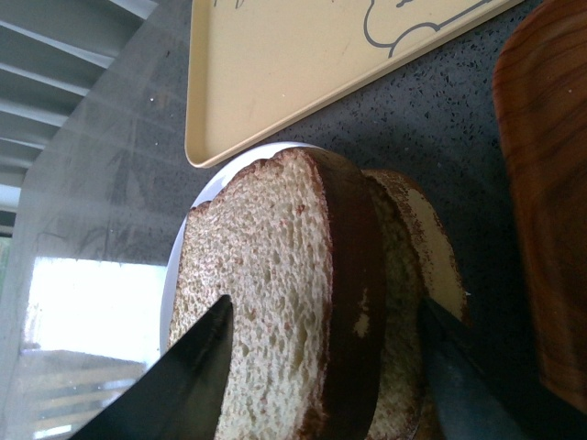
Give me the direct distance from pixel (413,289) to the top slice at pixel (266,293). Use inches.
1.8 inches.
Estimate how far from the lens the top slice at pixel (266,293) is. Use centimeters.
11.6 centimeters.
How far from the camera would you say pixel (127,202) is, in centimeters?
44.0 centimeters.
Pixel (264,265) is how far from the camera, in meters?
0.121 meters.
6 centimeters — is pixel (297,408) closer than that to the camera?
No.
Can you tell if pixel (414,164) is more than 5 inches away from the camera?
Yes.
